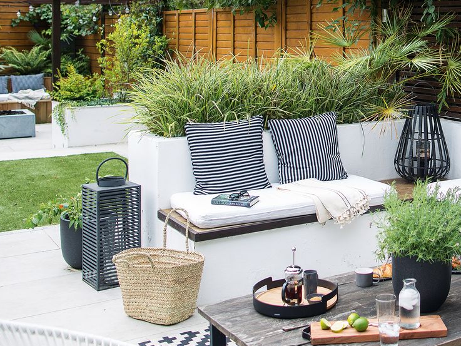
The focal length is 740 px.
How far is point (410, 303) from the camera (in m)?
3.125
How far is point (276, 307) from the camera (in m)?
3.326
